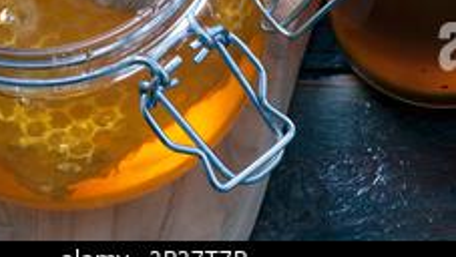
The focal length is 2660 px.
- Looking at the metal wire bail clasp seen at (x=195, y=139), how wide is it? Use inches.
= 1.3
